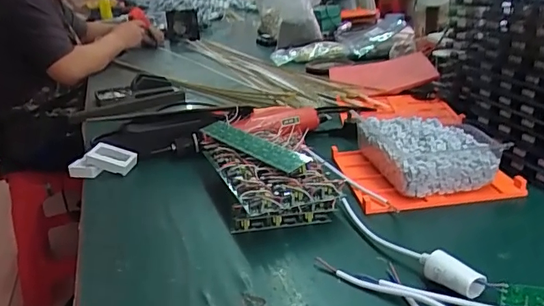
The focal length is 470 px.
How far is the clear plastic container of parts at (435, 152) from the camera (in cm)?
60.1
